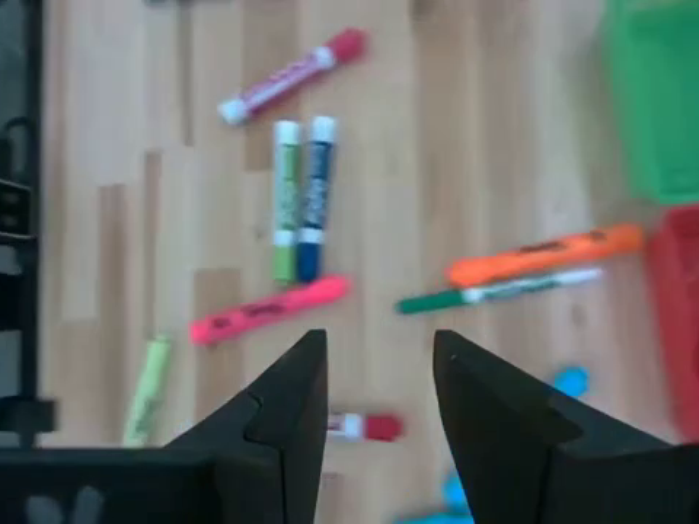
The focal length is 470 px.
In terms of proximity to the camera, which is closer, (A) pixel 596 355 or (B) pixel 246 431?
(B) pixel 246 431

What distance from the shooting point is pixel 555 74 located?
33.4cm

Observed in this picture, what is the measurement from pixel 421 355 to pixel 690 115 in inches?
9.45

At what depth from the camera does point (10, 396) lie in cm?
37.9

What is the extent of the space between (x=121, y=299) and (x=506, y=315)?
0.295 meters

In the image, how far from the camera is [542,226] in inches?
12.86

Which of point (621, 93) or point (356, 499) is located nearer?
point (621, 93)

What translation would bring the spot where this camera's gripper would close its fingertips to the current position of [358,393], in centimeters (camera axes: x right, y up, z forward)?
(-0.1, -7.5, 22.8)

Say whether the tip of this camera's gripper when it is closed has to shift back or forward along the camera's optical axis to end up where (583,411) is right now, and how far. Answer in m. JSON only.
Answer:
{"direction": "back", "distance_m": 0.042}

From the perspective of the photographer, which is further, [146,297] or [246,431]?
[146,297]

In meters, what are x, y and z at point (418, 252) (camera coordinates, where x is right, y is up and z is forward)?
(0.049, 0.007, 0.339)

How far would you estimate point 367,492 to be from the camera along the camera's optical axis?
330 mm

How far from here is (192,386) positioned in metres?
0.358

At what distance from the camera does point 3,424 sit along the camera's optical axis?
1.222 ft

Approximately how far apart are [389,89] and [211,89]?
0.143 metres

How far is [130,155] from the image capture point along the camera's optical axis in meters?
0.383

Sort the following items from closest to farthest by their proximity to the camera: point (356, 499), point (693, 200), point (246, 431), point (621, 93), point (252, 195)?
point (246, 431)
point (693, 200)
point (621, 93)
point (356, 499)
point (252, 195)

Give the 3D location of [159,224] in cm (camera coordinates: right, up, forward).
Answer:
(-15.3, 3.0, 37.4)

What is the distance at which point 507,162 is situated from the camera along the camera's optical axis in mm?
334

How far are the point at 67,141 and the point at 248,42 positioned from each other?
0.177m

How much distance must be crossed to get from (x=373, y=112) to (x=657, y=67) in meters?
0.194

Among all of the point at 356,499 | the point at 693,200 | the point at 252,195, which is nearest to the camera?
the point at 693,200

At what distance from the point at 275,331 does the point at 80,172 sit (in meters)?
0.218

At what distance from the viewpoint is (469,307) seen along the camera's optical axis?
1.083ft

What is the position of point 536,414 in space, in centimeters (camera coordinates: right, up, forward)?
(2.6, -2.1, 6.6)

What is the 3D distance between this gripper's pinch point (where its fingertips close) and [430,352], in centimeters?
23.2

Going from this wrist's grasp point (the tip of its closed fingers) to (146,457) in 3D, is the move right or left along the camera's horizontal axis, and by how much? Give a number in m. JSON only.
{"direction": "left", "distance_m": 0.023}
